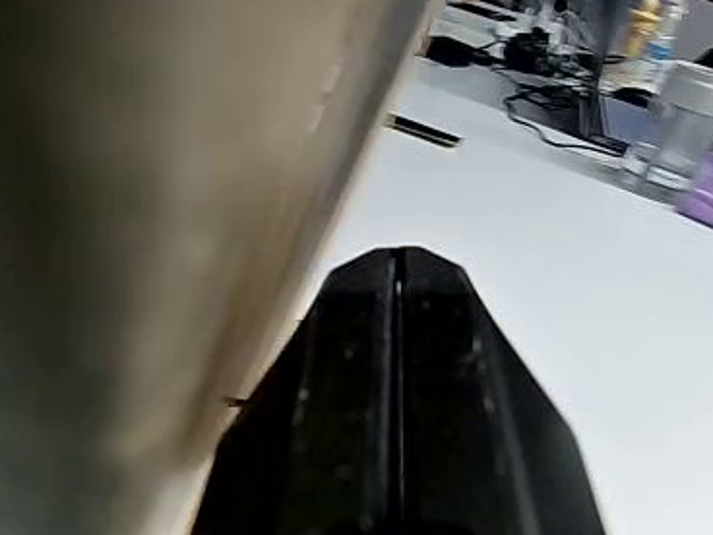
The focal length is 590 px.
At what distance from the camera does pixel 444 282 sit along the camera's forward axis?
0.084 metres

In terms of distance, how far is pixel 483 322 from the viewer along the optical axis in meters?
0.075

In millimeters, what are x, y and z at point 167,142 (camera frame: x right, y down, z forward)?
(-23, -15, 74)

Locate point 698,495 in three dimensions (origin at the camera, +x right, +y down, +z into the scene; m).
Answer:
(0.179, 0.119, 0.300)

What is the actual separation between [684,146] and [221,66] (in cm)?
72.1

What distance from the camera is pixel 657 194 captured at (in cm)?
66.9

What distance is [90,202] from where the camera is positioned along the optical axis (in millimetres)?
75

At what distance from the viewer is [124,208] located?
0.250 feet

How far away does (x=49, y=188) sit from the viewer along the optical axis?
7.3cm

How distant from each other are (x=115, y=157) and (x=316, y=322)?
0.103 feet

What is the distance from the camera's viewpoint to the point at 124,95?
68 mm

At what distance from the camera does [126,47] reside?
0.214 ft

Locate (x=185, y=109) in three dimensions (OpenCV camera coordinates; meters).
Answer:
(-0.020, -0.019, 0.072)

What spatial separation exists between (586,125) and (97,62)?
868 millimetres

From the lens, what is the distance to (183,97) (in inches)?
2.80

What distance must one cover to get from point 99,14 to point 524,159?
2.099 ft
